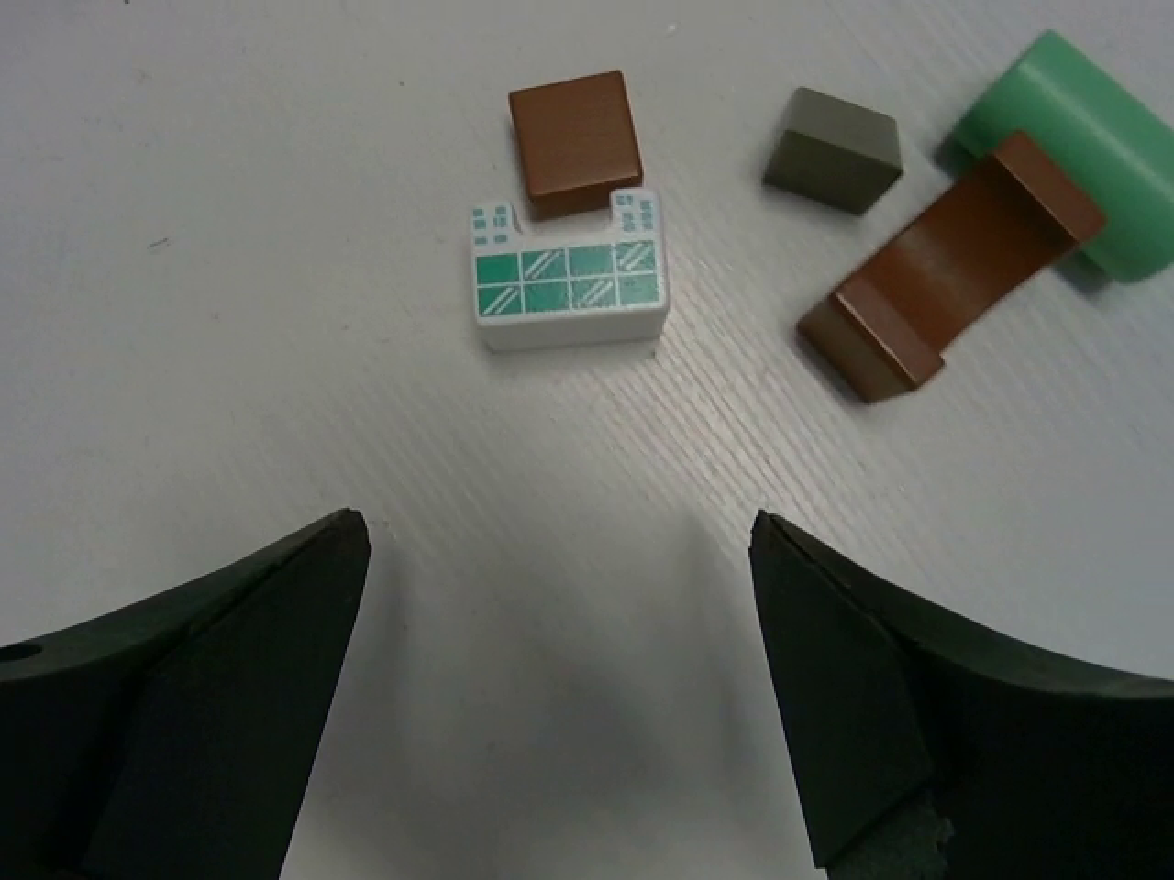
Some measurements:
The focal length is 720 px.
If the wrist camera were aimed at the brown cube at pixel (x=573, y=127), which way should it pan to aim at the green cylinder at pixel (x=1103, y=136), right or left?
right
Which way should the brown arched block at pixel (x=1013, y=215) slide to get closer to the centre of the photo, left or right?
left
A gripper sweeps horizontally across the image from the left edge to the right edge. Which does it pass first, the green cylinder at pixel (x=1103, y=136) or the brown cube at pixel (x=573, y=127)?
the brown cube
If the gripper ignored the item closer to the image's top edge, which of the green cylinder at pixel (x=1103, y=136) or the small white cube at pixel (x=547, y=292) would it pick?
the small white cube
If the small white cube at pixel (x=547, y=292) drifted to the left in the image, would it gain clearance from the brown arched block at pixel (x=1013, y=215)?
yes
